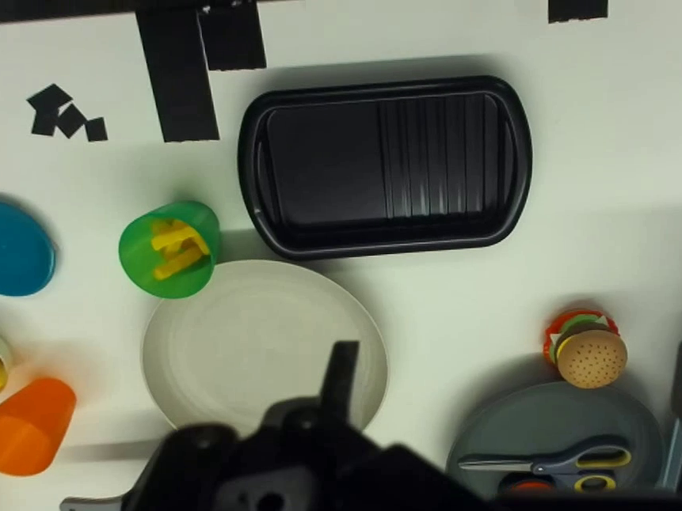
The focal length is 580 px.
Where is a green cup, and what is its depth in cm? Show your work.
Position in the image: (137, 252)
Endpoints: (126, 274), (220, 230)
Apparent size = sqrt((220 - 126)^2 + (274 - 230)^2) = 104 px
Real size: about 8.6 cm
Distance = focal length * real size / apparent size = 580 * 8.6 / 104 = 48.0 cm
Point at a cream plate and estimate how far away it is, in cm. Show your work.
Position in the image: (249, 336)
Endpoints: (140, 351), (382, 341)
Apparent size = sqrt((382 - 140)^2 + (351 - 341)^2) = 242 px
Real size: about 24.4 cm
Distance = focal length * real size / apparent size = 580 * 24.4 / 242 = 58.5 cm
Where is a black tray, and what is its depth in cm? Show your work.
Position in the image: (325, 166)
Endpoints: (239, 179), (532, 158)
Apparent size = sqrt((532 - 239)^2 + (179 - 158)^2) = 294 px
Real size: about 25.6 cm
Distance = focal length * real size / apparent size = 580 * 25.6 / 294 = 50.5 cm
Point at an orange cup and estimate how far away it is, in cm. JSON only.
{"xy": [23, 428], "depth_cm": 56.4}
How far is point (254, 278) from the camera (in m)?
0.572
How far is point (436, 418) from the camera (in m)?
0.666
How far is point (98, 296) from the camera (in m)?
0.586
